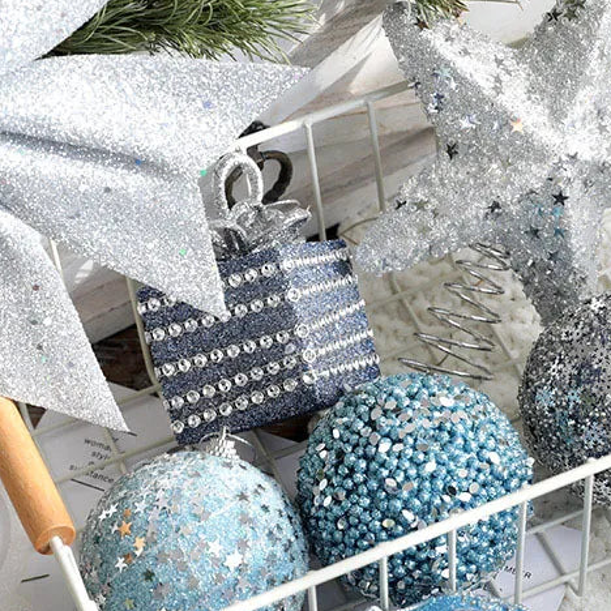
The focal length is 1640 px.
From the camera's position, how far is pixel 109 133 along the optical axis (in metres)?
0.73

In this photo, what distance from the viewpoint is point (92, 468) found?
91 centimetres

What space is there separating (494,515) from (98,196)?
0.77ft

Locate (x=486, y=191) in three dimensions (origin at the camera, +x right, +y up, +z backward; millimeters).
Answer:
(91, 57, -828)

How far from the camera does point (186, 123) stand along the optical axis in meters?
0.74

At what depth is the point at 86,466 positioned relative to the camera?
36.0 inches

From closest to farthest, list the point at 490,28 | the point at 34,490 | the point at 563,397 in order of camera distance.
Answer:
the point at 34,490 < the point at 563,397 < the point at 490,28

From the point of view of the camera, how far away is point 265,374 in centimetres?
83

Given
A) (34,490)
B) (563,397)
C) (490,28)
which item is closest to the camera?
(34,490)

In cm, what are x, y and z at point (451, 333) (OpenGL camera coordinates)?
(9, -2, -96)

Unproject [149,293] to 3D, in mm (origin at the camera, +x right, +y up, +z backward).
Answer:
(-78, 6, -820)

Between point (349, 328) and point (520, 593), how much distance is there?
0.16 metres

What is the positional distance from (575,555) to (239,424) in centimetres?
19

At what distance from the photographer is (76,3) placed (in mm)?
694

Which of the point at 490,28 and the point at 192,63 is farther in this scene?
the point at 490,28

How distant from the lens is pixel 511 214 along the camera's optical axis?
0.84 meters

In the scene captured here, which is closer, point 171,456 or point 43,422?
point 171,456

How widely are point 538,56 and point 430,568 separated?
26cm

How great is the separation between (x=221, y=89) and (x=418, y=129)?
272 mm

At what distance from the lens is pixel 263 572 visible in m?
0.74

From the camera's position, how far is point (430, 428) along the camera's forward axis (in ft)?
2.51

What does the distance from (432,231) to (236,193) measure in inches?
5.1

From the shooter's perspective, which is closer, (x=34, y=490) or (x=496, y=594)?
(x=34, y=490)
